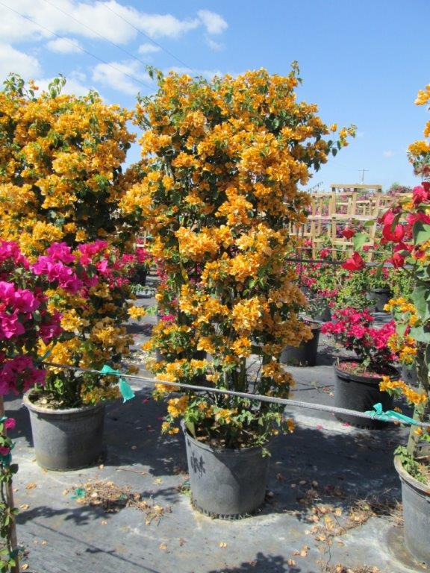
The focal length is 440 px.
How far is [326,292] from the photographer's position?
723 centimetres

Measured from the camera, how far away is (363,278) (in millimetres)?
7012

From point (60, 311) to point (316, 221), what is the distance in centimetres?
1305

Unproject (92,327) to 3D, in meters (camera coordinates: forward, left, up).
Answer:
(3.25, 0.91, -0.31)

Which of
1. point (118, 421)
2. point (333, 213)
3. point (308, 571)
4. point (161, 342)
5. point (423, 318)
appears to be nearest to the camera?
point (423, 318)

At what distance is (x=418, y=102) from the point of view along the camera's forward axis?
2.26m

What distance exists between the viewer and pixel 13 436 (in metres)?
3.88

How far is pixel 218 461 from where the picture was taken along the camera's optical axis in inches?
108

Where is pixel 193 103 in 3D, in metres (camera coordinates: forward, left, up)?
(2.73, 0.13, 1.14)

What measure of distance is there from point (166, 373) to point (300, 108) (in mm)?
1906

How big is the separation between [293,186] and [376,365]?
8.11ft

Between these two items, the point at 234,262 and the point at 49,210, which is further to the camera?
the point at 49,210

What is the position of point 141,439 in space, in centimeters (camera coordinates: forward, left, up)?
(388, 65, -135)

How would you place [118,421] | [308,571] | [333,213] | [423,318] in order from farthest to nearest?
1. [333,213]
2. [118,421]
3. [308,571]
4. [423,318]

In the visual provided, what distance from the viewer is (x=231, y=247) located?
9.14 feet

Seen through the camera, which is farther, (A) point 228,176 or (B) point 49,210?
(B) point 49,210

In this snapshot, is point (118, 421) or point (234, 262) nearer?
point (234, 262)

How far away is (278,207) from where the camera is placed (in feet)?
8.72

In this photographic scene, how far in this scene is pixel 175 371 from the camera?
110 inches

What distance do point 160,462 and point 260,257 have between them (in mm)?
2003

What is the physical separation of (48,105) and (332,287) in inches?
242

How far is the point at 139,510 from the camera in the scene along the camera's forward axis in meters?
2.88

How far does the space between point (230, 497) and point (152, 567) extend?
611 mm
